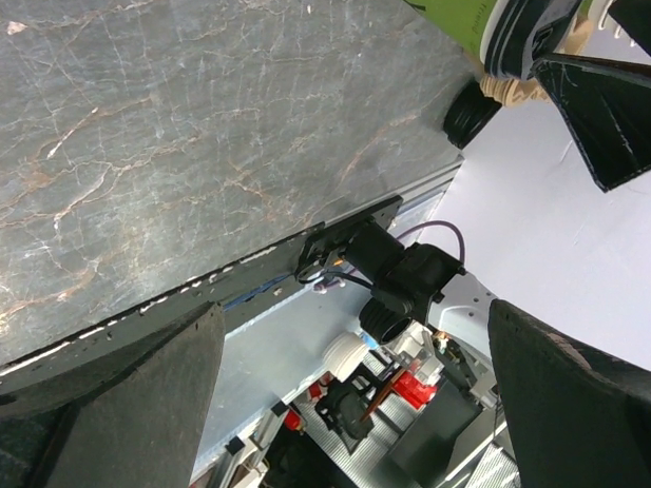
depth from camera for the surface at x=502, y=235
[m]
0.793m
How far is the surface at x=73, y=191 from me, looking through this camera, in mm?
249mm
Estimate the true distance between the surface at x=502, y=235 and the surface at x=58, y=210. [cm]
71.0cm
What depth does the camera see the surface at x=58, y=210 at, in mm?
251mm
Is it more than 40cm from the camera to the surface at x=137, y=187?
no
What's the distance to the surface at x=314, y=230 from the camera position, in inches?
20.1in
